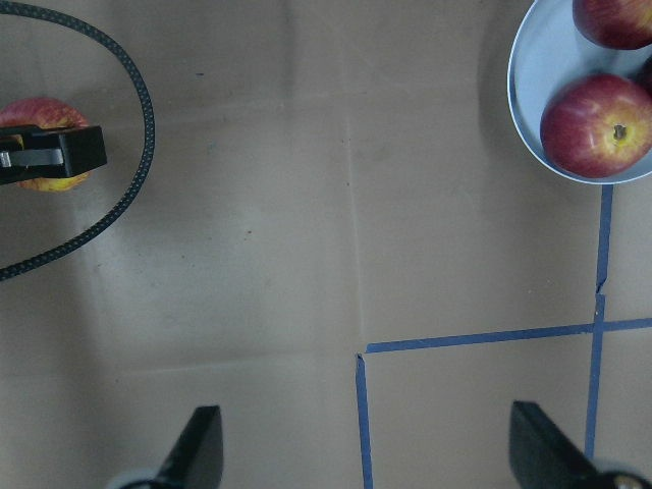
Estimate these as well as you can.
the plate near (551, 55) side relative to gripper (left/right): right
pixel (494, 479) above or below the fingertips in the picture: below
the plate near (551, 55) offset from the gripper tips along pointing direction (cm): 25
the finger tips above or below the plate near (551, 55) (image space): below
